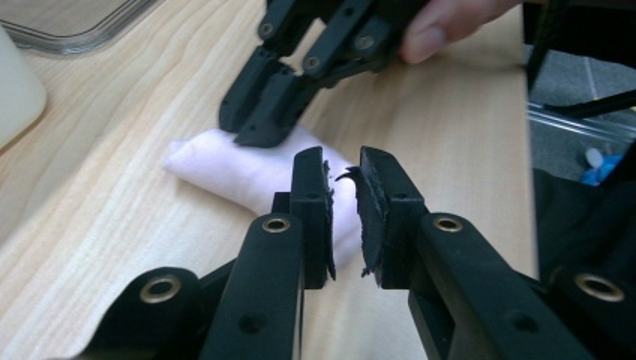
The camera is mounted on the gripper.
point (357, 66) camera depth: 131 mm
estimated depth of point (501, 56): 238 mm
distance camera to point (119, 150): 174 mm
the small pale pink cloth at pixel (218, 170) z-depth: 145 mm
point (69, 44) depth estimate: 216 mm
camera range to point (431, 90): 214 mm
